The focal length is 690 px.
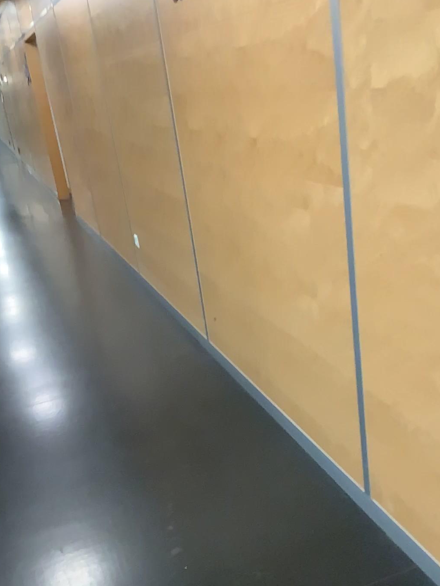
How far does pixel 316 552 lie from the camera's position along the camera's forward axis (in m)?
2.06

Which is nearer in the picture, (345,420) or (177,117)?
(345,420)

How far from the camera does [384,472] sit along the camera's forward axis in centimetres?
203

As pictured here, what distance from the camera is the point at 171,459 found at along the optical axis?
2.70 metres

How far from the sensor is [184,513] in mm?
2341

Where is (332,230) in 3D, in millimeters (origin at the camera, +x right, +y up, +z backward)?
(329, 183, -2013)

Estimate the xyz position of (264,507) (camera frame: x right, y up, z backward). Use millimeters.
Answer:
(153, -735, -2312)

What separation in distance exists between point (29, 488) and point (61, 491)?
0.15m

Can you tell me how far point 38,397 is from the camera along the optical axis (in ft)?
11.2

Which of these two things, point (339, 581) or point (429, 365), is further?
point (339, 581)

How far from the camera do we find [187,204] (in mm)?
3416

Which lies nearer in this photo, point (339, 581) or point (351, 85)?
point (351, 85)

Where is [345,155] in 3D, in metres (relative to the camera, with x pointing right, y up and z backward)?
(0.34, 0.37, -1.85)

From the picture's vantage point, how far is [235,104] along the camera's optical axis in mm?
2506

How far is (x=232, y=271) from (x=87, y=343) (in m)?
1.40

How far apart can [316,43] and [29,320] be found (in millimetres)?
3239

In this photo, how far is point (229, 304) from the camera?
313 centimetres

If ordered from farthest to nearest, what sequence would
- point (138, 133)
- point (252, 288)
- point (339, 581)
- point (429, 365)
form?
point (138, 133) → point (252, 288) → point (339, 581) → point (429, 365)

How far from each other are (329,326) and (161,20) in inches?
68.3

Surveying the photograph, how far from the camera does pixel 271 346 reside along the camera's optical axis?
8.99ft

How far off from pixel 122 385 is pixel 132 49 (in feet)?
5.87

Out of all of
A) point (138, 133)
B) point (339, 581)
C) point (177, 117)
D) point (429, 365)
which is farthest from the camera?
point (138, 133)

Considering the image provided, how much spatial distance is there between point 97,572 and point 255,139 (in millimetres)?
1517
